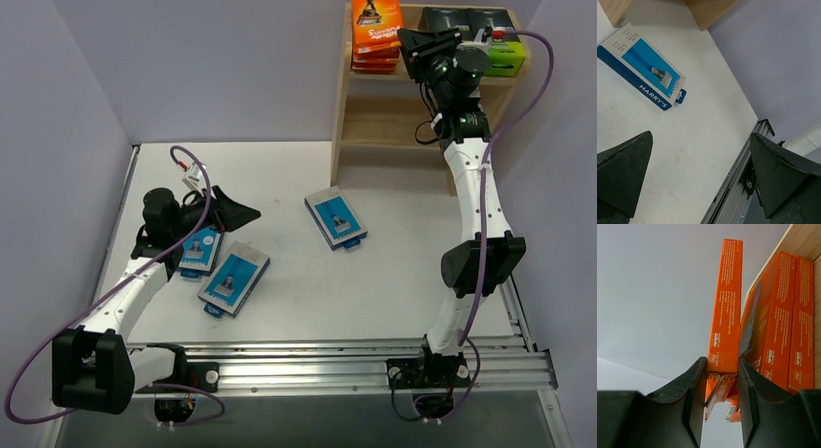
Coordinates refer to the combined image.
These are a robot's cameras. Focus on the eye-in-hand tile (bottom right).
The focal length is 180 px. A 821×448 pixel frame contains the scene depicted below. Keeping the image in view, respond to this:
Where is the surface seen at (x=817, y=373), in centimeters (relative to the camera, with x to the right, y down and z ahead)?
(9.6, 3.3, 15.6)

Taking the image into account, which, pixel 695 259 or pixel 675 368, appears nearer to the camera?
pixel 695 259

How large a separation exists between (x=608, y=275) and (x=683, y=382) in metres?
0.431

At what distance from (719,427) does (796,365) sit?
832 mm

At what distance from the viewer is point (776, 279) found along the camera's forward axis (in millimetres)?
200

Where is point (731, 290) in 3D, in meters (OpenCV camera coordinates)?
(0.020, -0.041, 0.165)

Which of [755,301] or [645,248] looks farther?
[645,248]

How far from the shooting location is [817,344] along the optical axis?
0.169 m

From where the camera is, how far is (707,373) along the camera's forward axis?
0.437ft

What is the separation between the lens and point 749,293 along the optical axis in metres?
0.326

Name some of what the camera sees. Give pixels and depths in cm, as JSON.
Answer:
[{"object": "flat orange razor pack", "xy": [724, 308], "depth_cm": 15.7}]

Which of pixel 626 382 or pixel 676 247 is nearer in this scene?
pixel 676 247

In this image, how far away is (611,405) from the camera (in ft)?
0.111

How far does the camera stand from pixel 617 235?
344 millimetres

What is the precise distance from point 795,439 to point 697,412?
6.4 cm

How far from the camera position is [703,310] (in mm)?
461

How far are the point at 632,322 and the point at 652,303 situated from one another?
135mm

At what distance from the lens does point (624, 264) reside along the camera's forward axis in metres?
0.396
